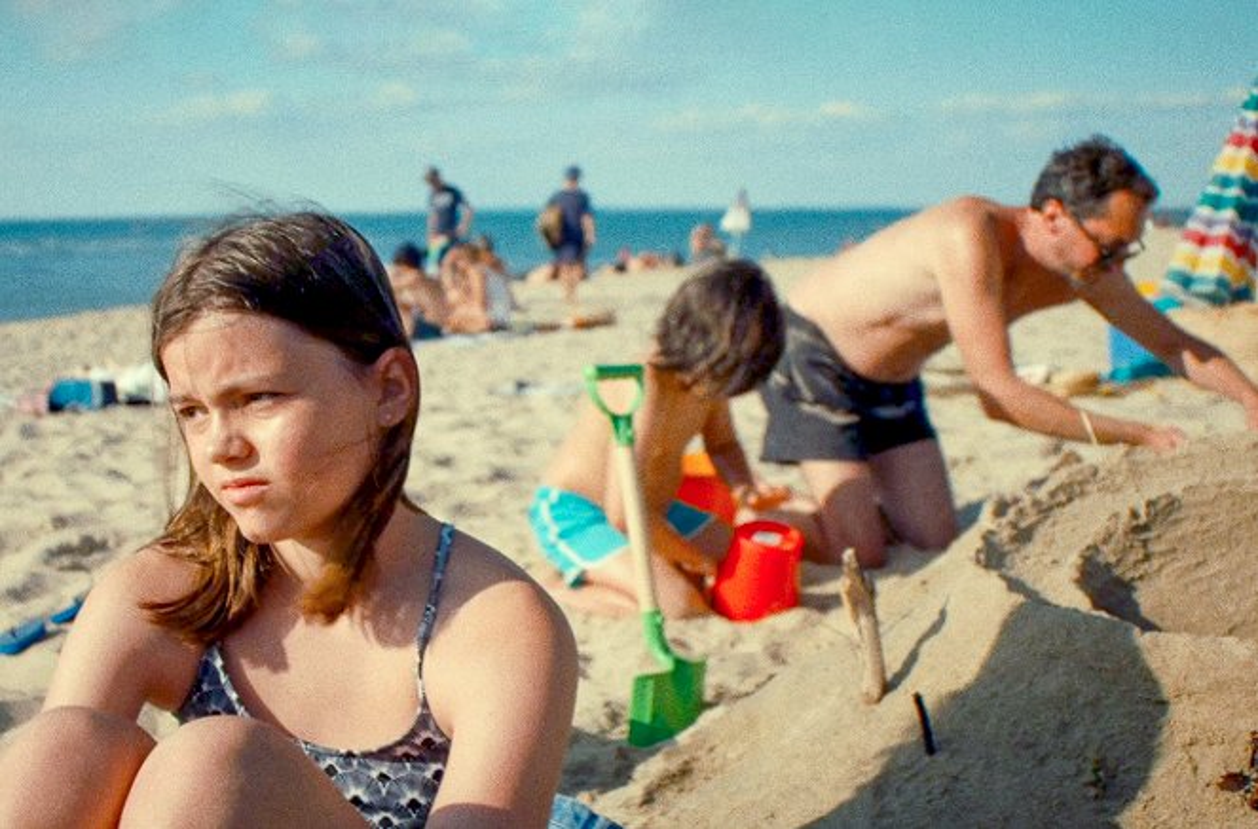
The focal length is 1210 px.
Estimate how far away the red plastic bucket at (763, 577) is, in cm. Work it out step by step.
Edges: (756, 519), (756, 622)
Actual size ≈ 27.7 cm
Size in the image = 622 - 519 = 103 px
Depth = focal length × actual size / size in the image = 1210 × 27.7 / 103 = 325.4 cm
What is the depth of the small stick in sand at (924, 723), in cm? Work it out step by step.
Edges: (917, 691), (931, 756)
Actual size ≈ 10.7 cm
Size in the image = √((931 - 917)² + (756 - 691)²) = 66 px
Depth = focal length × actual size / size in the image = 1210 × 10.7 / 66 = 196.2 cm
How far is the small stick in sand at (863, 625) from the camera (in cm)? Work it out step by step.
Edges: (848, 548), (880, 701)
Actual size ≈ 27.8 cm
Size in the image = √((880 - 848)² + (701 - 548)²) = 156 px
Depth = focal length × actual size / size in the image = 1210 × 27.8 / 156 = 215.6 cm
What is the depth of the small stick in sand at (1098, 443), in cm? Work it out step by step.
Edges: (1079, 411), (1143, 504)
Actual size ≈ 22.4 cm
Size in the image = √((1143 - 1079)² + (504 - 411)²) = 113 px
Depth = focal length × actual size / size in the image = 1210 × 22.4 / 113 = 239.9 cm
